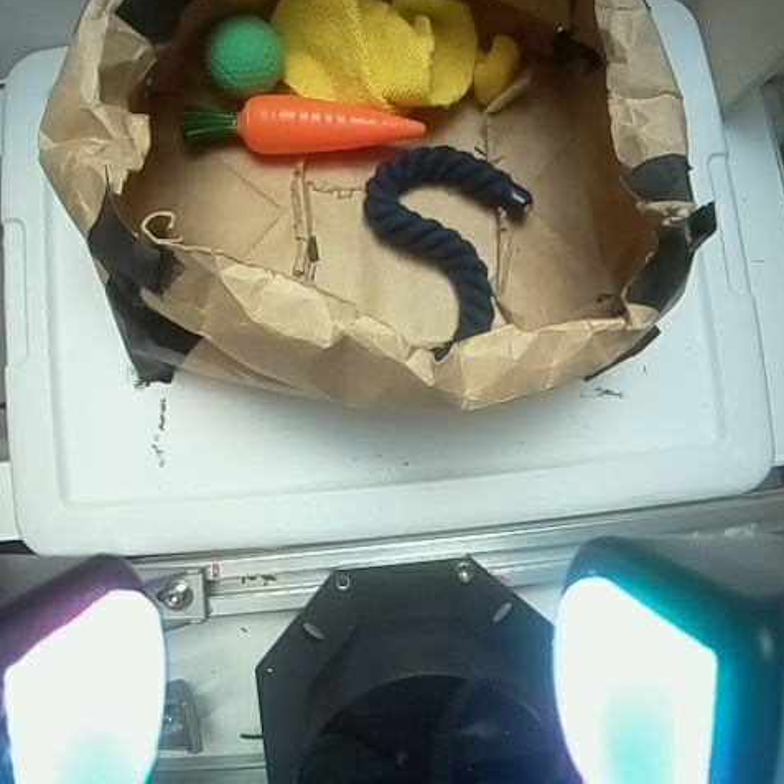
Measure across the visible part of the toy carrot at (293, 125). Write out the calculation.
Real size ≈ 12.5 cm
Opposite edges: (180, 125), (424, 125)
Size in the image = 424 − 180 = 244 px
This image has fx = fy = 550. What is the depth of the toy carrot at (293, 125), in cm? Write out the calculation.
Depth = focal length × real size ÷ size in the image = 550 × 12.5 ÷ 244 = 28.2 cm
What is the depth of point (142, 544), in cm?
30.6
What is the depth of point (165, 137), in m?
0.284
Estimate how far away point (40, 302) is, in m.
0.315
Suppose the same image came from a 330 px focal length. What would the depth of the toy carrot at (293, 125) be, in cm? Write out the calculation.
Depth = focal length × real size ÷ size in the image = 330 × 12.5 ÷ 244 = 16.9 cm
